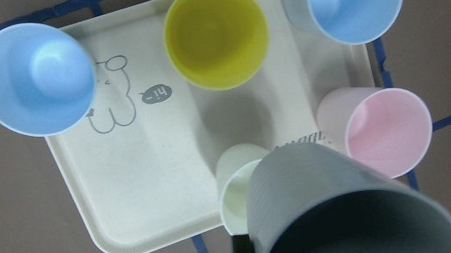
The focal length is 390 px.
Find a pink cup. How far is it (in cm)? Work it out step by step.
Position in the image: (379, 126)
Endpoints: (325, 97), (427, 147)
Span in pixels = sqrt((427 - 325)**2 + (147 - 97)**2) = 114 px
Real span ~ 9.8 cm
Depth = focal length * real span / span in pixels = 390 * 9.8 / 114 = 33.5 cm
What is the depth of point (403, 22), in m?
0.393
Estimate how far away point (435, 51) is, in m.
0.407
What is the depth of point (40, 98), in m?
0.319
